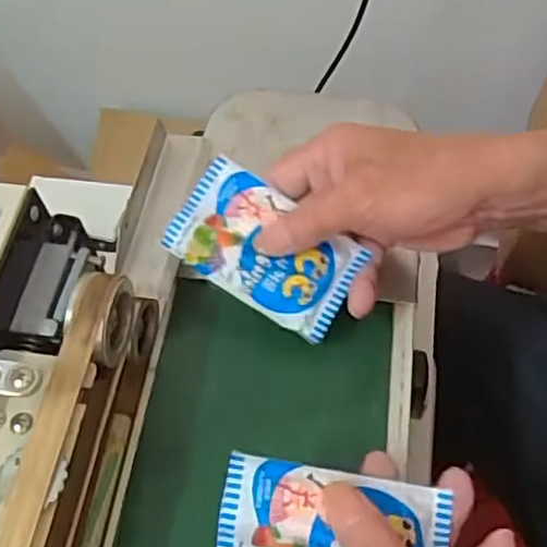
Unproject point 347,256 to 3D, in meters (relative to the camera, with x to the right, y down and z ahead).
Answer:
(0.042, -0.010, 0.392)

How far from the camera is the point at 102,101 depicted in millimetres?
1176

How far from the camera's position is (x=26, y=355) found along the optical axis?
33.0 cm

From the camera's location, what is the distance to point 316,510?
0.999 ft

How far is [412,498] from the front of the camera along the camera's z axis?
32.0 centimetres

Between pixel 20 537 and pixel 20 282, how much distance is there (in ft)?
0.439

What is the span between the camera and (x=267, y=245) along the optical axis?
14.90 inches

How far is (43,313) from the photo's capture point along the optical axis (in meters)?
0.345

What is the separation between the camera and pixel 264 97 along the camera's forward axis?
50.4 cm

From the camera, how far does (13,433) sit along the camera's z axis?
1.022 ft

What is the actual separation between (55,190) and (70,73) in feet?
1.636

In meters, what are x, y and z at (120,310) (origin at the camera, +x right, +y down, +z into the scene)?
(-0.082, 0.019, 0.361)

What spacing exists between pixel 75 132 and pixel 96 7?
33.7cm

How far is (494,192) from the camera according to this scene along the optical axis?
1.114 feet

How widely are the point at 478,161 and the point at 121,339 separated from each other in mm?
205

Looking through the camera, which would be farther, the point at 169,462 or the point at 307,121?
the point at 307,121

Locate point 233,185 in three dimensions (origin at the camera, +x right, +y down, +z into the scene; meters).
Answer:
(-0.023, -0.050, 0.385)

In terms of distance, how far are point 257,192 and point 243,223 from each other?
0.020 m

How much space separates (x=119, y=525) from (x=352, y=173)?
22.3 cm
